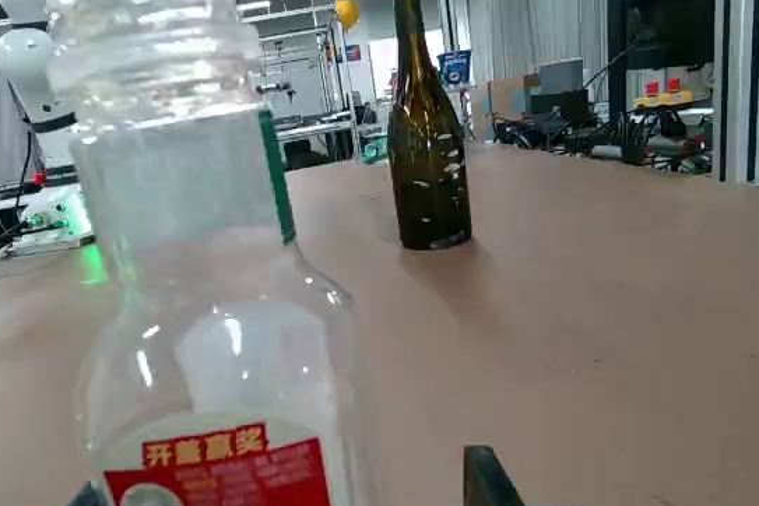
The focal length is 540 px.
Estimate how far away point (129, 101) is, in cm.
10.1
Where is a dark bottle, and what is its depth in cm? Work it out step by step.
Pixel: (425, 139)
Endpoints: (391, 116), (453, 108)
Size in pixels = √((453 − 391)² + (116 − 108)²) = 63 px
Real size ≈ 6.9 cm
Distance = focal length × real size / size in pixels = 540 × 6.9 / 63 = 59.1 cm
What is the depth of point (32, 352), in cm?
50.6
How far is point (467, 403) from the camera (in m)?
0.31
